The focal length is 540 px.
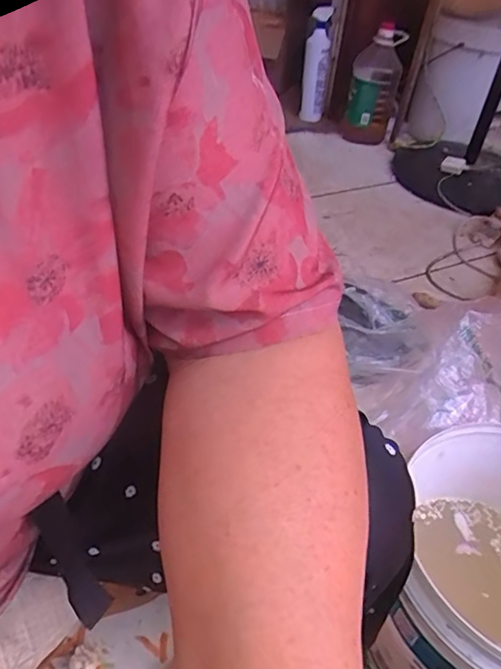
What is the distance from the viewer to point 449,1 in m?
1.664

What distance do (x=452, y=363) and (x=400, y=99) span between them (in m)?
1.445

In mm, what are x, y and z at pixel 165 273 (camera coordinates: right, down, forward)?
(-36, -25, 225)

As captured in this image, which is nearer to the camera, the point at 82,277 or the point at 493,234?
the point at 82,277

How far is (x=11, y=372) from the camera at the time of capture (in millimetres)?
197

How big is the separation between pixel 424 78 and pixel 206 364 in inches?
70.58

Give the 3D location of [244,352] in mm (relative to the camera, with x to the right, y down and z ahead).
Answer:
(-3, 8, 235)

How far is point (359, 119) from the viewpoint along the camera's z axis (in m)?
1.794

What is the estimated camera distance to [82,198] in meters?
0.191

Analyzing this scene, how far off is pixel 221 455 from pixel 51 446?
70 mm

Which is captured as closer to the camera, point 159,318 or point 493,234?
point 159,318

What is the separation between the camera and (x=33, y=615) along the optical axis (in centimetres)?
46.6

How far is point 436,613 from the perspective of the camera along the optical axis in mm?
454

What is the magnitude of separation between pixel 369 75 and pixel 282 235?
66.93 inches

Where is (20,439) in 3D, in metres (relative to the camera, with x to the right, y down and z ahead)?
(-0.088, 0.040, 0.206)

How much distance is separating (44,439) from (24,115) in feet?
0.395

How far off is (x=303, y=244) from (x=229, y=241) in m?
0.041

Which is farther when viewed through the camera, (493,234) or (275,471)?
(493,234)

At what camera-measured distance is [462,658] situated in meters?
0.447

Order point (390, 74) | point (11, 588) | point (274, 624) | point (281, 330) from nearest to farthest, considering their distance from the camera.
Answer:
point (274, 624) → point (281, 330) → point (11, 588) → point (390, 74)

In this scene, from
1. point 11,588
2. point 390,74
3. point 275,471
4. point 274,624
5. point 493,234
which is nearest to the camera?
point 274,624

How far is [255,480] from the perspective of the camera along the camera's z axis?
0.658ft

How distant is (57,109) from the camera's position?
0.579 ft
